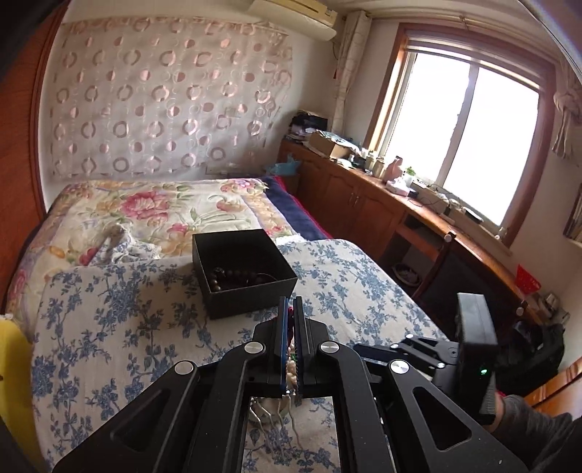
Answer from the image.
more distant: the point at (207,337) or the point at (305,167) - the point at (305,167)
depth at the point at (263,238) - 0.39 meters
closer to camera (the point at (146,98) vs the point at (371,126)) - the point at (146,98)
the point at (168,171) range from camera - 1.75 meters
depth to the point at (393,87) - 1.50 meters
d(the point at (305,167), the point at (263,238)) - 1.72 meters
